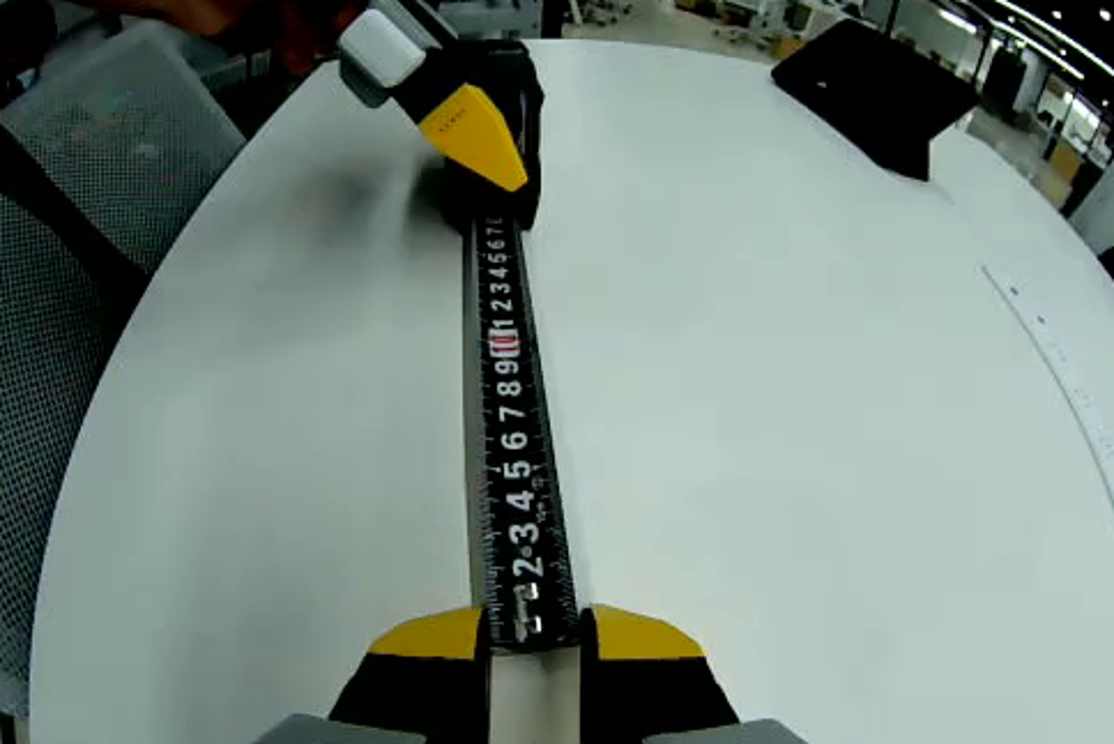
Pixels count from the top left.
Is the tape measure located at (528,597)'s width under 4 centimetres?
Yes.
